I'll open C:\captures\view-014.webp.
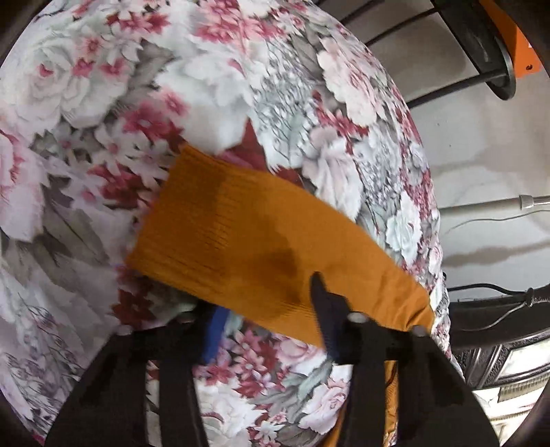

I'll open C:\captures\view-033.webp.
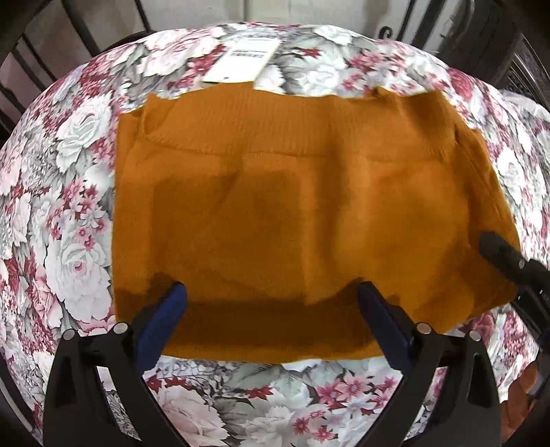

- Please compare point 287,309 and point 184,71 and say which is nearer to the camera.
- Point 287,309, by the look of it.
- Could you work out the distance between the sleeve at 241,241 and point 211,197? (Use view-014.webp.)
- They're about 0.023 m apart.
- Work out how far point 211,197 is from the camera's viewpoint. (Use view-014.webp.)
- The camera is 0.086 m from point 211,197.
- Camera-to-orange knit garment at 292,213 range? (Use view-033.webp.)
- I'd say 0.146 m.
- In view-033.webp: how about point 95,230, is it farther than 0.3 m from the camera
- no
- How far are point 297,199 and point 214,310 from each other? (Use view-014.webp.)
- ~0.069 m
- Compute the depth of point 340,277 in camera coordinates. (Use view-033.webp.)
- I'd say 0.140 m.
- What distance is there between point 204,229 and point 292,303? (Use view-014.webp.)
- Around 0.059 m, point to point.
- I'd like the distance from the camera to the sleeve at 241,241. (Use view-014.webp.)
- Maybe 0.092 m.
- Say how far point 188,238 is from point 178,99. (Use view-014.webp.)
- Around 0.060 m.
